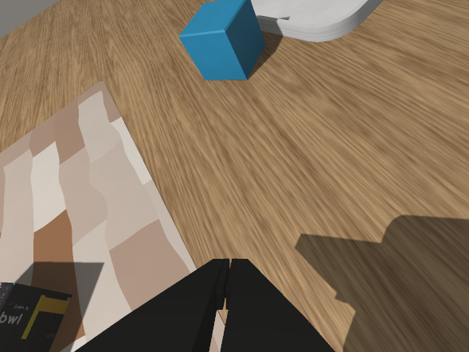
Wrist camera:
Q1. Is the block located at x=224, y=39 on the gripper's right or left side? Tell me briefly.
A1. Left, as far as I can tell.

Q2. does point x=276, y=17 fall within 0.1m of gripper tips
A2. No

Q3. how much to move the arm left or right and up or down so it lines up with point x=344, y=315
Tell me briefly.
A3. I'd say 0.049m to the right and 0.028m down.

